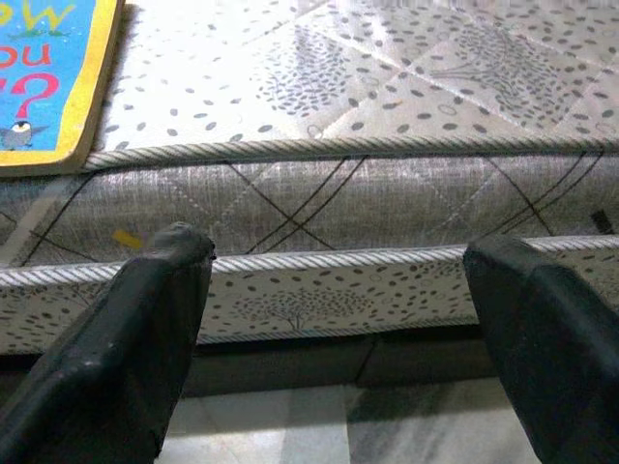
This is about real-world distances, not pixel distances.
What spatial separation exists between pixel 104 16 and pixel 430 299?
0.31 metres

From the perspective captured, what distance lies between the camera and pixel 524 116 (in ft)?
0.79

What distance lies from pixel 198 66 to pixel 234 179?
98 millimetres

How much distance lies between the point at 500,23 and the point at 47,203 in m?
0.34

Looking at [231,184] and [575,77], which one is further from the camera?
[575,77]

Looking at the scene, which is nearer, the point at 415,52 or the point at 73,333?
the point at 73,333

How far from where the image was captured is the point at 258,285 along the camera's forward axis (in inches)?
10.51

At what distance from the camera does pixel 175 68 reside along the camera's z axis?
256 mm

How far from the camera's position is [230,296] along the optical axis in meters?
0.28

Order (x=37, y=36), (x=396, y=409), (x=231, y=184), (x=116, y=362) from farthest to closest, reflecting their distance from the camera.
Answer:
(x=396, y=409) → (x=37, y=36) → (x=231, y=184) → (x=116, y=362)

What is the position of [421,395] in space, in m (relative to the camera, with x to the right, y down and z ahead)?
(0.152, 0.226, 0.538)

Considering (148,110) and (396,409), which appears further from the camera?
(396,409)

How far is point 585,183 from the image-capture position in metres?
0.23

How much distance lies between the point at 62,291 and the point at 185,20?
0.682 ft

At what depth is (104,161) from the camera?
0.668 feet

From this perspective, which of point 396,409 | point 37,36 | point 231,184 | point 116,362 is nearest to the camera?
point 116,362

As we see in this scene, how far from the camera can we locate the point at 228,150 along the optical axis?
0.21 meters

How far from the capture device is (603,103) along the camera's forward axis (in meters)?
0.25

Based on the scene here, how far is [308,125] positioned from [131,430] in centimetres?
19.2

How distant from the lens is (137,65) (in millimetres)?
257

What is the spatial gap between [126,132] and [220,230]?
0.248 feet

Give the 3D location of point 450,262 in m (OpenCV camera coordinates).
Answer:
(0.089, 0.021, 0.249)

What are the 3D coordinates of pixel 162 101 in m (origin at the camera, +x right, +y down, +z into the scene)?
(-0.088, -0.077, 0.236)
